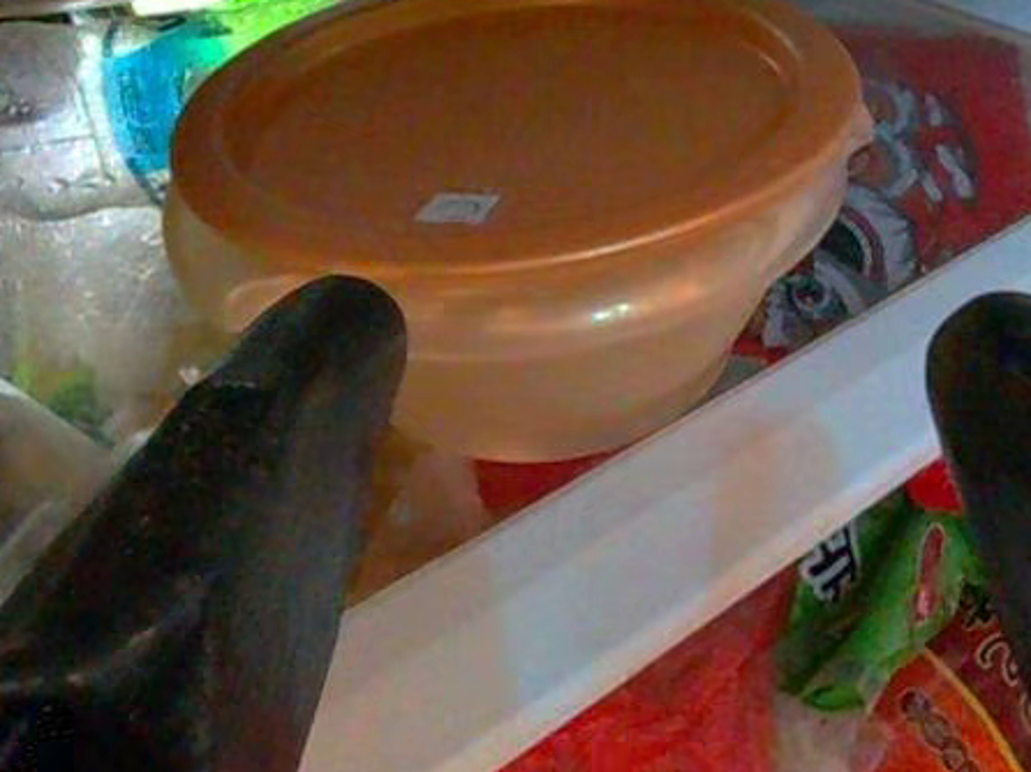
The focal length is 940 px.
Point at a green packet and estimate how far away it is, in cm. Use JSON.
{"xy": [881, 585], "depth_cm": 27.9}
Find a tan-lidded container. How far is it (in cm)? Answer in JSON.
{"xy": [579, 165], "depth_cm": 17.9}
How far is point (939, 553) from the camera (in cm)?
28.7
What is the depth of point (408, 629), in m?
0.14
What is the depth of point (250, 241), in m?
0.16
